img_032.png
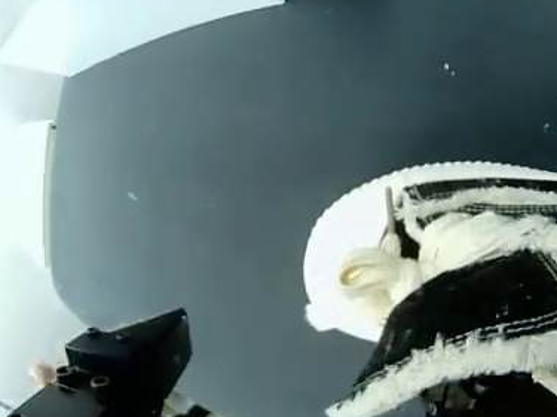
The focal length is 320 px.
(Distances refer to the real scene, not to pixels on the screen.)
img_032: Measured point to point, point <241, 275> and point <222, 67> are 16.9cm apart.
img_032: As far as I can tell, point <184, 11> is 22.2cm from the camera.
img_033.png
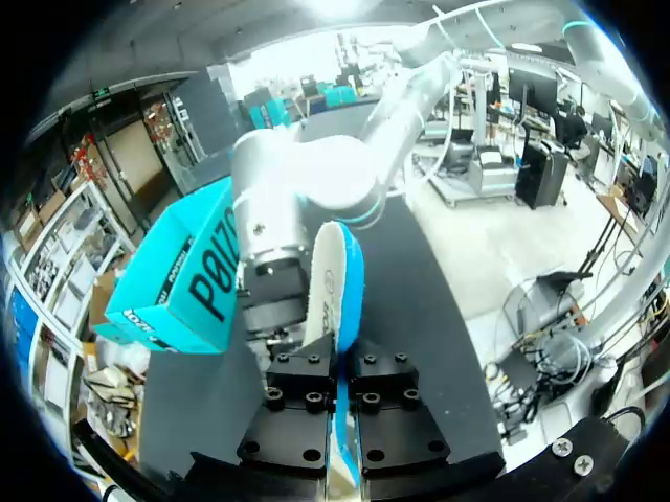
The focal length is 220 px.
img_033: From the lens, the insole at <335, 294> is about 11.0cm away.
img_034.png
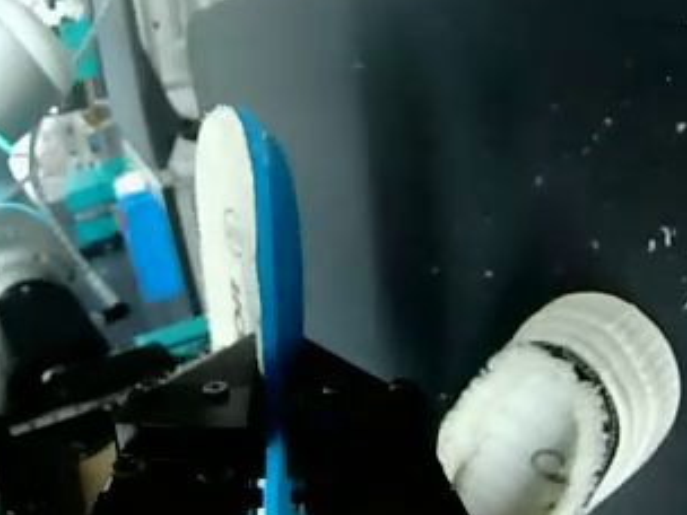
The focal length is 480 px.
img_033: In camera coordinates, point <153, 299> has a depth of 42.8cm.
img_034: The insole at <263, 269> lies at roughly 10.8cm from the camera.
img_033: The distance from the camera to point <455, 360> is 26.8cm.
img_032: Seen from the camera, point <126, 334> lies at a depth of 8.1cm.
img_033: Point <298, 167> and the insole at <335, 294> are 22.4cm apart.
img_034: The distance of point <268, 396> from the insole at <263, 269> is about 2.9cm.
